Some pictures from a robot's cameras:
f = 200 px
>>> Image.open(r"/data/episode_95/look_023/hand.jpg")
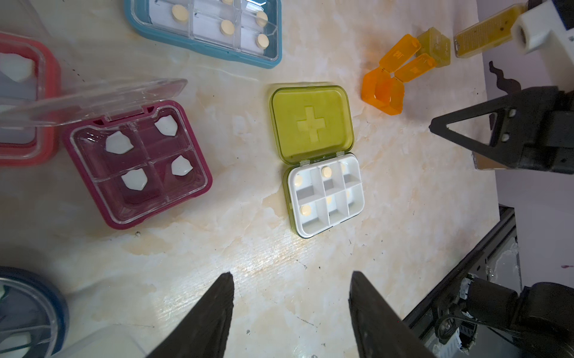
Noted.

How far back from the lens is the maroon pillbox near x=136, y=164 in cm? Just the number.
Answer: 13.7
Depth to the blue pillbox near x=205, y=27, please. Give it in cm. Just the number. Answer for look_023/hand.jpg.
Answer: 16.2
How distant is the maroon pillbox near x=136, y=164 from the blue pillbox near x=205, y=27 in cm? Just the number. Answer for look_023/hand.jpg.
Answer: 11.4
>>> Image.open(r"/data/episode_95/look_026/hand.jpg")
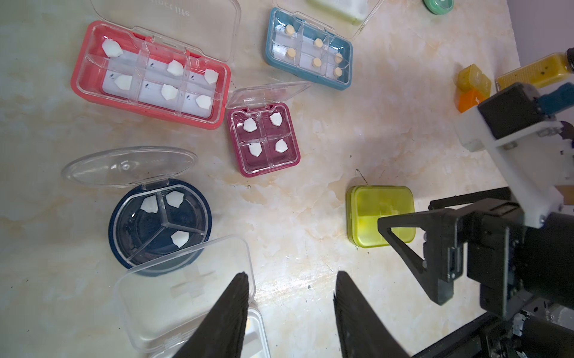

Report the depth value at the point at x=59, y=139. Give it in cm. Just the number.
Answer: 16.2
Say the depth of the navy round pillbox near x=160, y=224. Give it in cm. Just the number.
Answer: 16.9
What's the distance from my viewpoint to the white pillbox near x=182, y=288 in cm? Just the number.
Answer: 18.0
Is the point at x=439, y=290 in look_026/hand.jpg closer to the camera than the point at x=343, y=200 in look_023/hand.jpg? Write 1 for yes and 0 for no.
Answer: 1
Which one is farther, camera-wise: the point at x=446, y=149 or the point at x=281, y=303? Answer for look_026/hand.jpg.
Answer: point at x=446, y=149
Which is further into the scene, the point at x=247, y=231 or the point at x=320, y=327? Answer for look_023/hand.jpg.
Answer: point at x=320, y=327
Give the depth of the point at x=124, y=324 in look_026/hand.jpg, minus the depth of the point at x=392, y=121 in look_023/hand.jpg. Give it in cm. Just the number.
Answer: -12.5
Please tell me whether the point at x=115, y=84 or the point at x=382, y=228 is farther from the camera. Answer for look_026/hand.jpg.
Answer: point at x=382, y=228
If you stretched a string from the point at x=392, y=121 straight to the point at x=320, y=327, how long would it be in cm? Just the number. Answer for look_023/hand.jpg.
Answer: 26.5
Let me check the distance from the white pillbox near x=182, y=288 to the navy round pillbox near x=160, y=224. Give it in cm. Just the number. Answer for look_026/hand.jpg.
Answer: 5.9
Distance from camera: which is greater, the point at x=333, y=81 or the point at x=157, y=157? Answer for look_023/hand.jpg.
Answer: point at x=333, y=81
